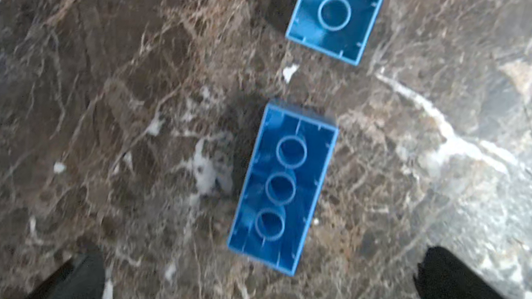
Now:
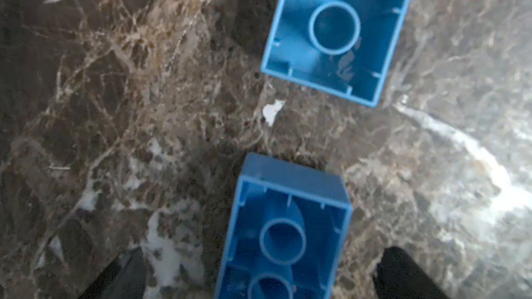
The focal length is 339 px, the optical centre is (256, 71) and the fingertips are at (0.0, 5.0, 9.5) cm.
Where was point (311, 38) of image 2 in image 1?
[319, 19]
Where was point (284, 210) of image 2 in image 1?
[293, 132]
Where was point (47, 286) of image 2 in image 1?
[118, 189]
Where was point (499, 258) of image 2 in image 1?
[443, 189]
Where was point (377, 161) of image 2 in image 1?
[360, 112]
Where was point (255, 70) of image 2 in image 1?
[280, 43]
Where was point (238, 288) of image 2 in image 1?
[257, 190]
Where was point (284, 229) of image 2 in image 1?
[293, 143]
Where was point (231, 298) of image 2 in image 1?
[251, 202]
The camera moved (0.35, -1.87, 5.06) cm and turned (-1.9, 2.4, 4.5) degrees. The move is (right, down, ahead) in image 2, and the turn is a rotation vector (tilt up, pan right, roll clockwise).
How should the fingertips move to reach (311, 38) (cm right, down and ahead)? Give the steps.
Same point in image 1: (319, 19)
Lens distortion: small, but non-square pixels can throw off triangulation
Depth ≈ 9.1 cm
Right of the camera = (x − centre x) × depth / focal length = (311 − 256) × 9.1 / 339 = 1.5 cm
Down from the camera = (y − centre y) × depth / focal length = (38 − 71) × 9.1 / 339 = -0.9 cm
From the fingertips = (right, down, depth) − fingertips = (1.5, -0.9, 9.1) − (0.0, 5.0, 9.5) = (1.5, -5.9, -0.4) cm
Between the fingers? no
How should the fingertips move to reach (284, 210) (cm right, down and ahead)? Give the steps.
Same point in image 1: (293, 132)
Lens distortion: small
Corrected for the turn = (293, 132) rotated by (1.9, -2.4, -4.5) degrees = (283, 118)
Disparity in y = 118 − 210 = -92 px
Pixels from centre = 118 − 71 = 47 px
Depth = (focal length × move down − pixels from centre × move ahead) / disparity = (339 × (-1.87) − 47 × 5.06) / (-92) = (-633.93 − 237.82) / (-92) = -871.75 / (-92) = 9.5 cm
Right of the camera ≈ 0.8 cm
Down from the camera ≈ 3.7 cm
From the fingertips = (right, down, depth) − fingertips = (0.8, 3.7, 9.5) − (0.0, 5.0, 9.5) = (0.8, -1.3, 0.0) cm
Between the fingers? maybe
